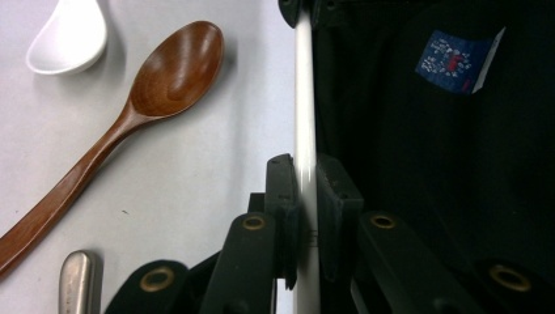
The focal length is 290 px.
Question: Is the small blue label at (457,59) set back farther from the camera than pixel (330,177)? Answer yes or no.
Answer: yes

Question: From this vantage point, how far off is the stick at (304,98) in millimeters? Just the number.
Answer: 119

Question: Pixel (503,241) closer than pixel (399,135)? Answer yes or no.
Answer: yes

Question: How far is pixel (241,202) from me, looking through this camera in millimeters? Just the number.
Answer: 157

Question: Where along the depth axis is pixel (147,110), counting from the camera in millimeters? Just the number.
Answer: 157

